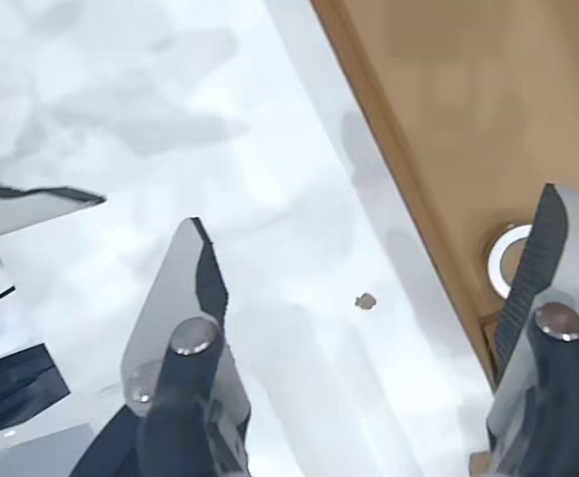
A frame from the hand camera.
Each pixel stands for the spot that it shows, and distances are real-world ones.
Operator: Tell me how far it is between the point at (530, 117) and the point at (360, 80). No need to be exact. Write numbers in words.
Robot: Eleven centimetres
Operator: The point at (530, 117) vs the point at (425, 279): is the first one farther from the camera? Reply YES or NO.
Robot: NO
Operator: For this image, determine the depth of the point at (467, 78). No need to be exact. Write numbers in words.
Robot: Twenty-five centimetres
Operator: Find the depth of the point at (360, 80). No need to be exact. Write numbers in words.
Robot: Twenty-four centimetres
